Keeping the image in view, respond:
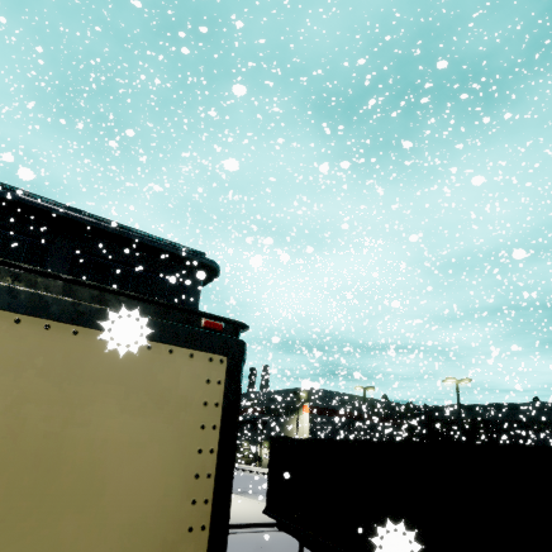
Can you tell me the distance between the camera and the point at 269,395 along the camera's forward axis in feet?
198

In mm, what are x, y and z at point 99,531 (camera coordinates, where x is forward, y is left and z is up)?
(1664, 774, -1117)

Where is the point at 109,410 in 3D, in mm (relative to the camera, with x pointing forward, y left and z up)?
(1834, 788, -640)

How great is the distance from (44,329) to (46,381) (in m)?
0.23

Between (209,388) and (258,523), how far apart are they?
17.2 m

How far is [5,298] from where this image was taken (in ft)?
5.60

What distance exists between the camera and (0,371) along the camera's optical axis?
163cm

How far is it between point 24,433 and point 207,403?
33.8 inches

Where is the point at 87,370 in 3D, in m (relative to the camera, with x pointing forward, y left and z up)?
(1.83, 0.88, -0.45)

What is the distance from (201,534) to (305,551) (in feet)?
47.2

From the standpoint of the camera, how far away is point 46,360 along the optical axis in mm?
1739

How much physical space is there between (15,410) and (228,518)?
46.8 inches

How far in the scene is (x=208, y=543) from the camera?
1.92 meters

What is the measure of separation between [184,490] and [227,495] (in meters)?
0.26

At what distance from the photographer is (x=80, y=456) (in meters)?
1.71

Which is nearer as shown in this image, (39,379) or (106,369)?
(39,379)

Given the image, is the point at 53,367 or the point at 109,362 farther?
the point at 109,362

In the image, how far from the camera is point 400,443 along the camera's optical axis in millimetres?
7250

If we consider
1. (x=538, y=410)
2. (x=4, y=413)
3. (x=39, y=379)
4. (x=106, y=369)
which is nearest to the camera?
(x=4, y=413)

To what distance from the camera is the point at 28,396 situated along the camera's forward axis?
1.66 metres

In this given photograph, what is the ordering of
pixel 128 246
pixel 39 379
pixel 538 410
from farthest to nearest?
pixel 538 410 > pixel 128 246 > pixel 39 379

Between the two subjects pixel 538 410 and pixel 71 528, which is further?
pixel 538 410

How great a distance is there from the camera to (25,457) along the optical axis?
1588 mm
